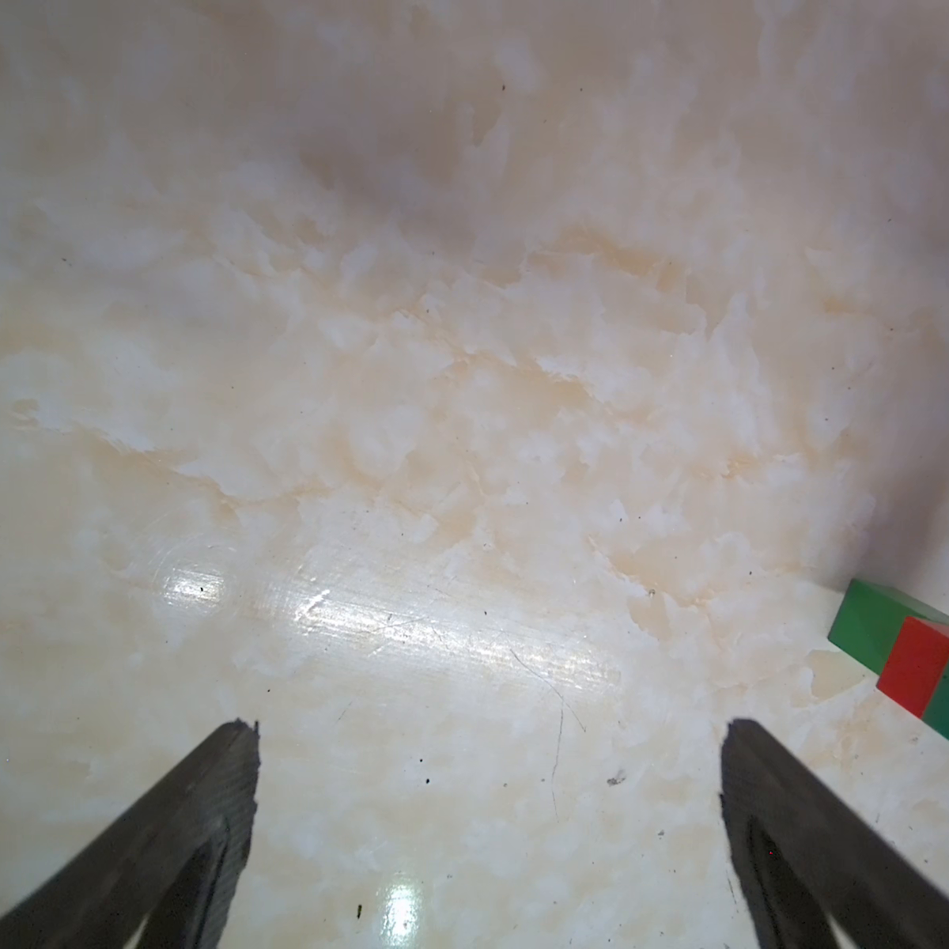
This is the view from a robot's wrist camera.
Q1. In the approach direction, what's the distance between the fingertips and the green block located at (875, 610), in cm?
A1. 12.2 cm

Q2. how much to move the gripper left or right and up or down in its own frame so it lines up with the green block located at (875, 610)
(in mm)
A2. 178 mm right, then 76 mm down

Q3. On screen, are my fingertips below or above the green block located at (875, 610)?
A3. below

